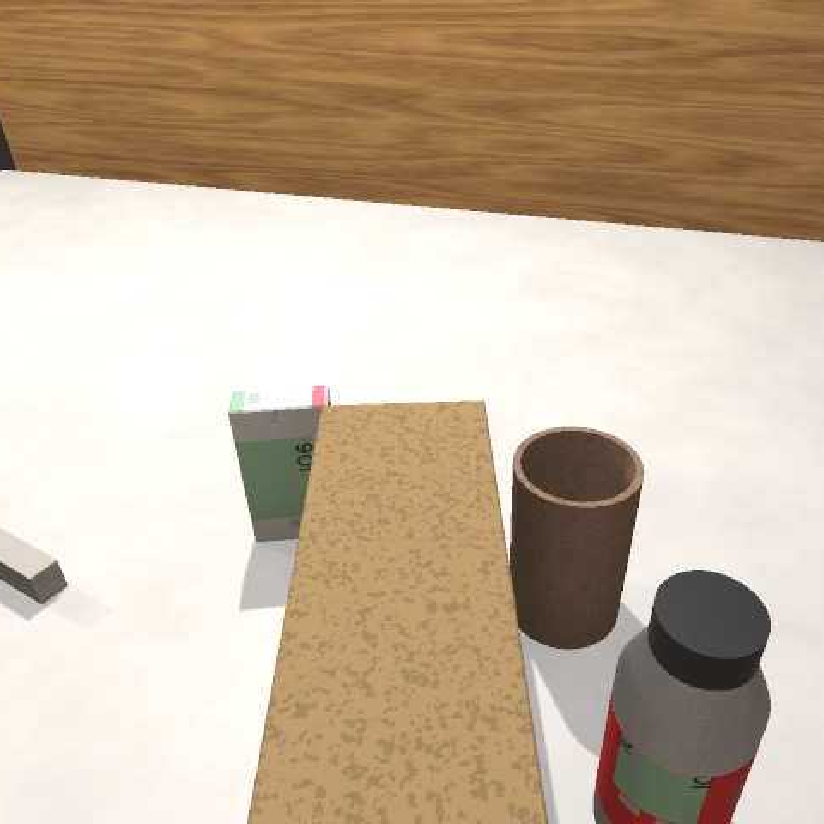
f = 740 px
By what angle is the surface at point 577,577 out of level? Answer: 89°.
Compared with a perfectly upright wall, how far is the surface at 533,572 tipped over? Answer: 1°.
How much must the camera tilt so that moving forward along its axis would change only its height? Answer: 56°.
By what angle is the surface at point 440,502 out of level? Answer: 0°.
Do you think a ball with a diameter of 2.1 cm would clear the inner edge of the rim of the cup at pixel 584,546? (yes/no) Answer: Yes.
